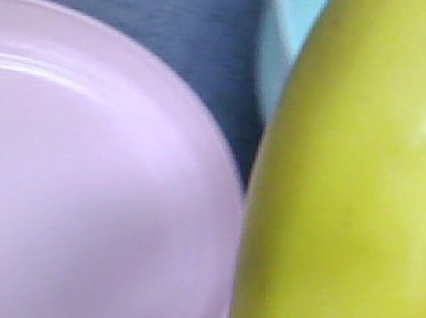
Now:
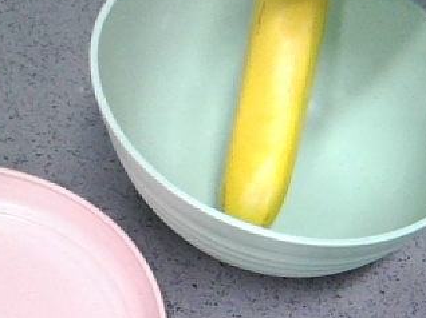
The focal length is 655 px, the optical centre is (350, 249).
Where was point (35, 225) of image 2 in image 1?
[127, 112]
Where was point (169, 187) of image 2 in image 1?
hidden
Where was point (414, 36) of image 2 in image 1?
out of view
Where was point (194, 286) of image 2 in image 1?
hidden
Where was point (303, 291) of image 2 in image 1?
hidden
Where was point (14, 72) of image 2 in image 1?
out of view
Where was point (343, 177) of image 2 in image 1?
out of view
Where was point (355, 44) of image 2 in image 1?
out of view
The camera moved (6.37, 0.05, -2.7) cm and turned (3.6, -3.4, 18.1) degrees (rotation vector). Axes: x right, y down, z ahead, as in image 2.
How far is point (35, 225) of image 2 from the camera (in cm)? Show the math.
Same point in image 1: (127, 112)
Lens distortion: small
Corrected for the turn = (127, 112) rotated by (-3.6, 3.4, -18.1) degrees = (146, 224)
Parallax in x = 146 − 35 = 111 px
Pixels from centre = 146 − 350 = -204 px
Depth = (focal length × move right − pixels from centre × move ahead) ÷ parallax = (655 × 6.37 − (-204) × (-2.7)) ÷ 111 = (4172.35 − 550.8) ÷ 111 = 3621.55 ÷ 111 = 32.6 cm
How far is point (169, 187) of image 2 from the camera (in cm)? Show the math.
Same point in image 1: hidden, so can't triangulate
Estimated depth ≈ 27.1 cm
